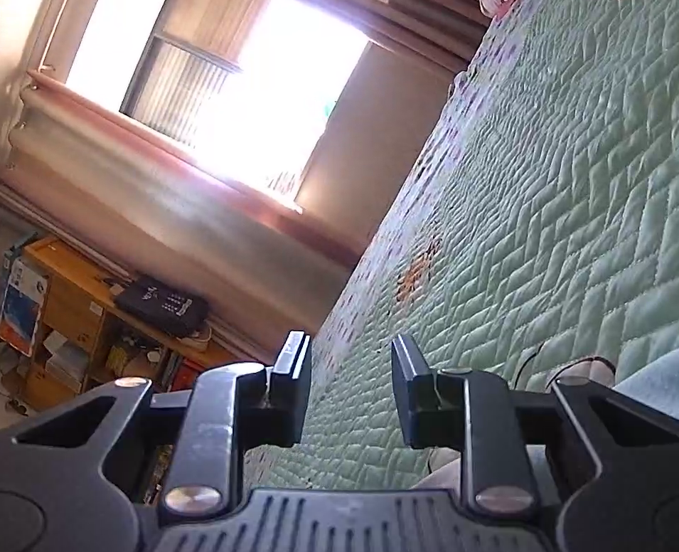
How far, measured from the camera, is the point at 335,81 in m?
2.321

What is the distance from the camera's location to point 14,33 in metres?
2.097

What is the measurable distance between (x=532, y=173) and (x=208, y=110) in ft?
7.837

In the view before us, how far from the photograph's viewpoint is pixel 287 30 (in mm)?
2287

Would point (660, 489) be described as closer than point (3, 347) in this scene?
Yes

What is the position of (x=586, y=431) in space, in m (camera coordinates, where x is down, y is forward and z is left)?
(0.023, 0.069, -0.035)

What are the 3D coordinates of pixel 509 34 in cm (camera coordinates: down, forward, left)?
(-39.4, 78.4, -28.2)

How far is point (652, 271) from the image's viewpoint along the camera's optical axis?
0.150m

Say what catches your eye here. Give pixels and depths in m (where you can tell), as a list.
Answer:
- bright window (223, 75)
- wooden shelf (80, 316): 2.400 m

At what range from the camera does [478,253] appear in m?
0.361

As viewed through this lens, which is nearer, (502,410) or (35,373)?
(502,410)

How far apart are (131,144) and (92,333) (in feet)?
3.133

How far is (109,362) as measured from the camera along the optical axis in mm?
2545

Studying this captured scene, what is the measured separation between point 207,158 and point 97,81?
2.662 ft

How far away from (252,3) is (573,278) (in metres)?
2.537

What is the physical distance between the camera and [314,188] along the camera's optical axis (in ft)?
7.849

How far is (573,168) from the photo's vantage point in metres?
0.258
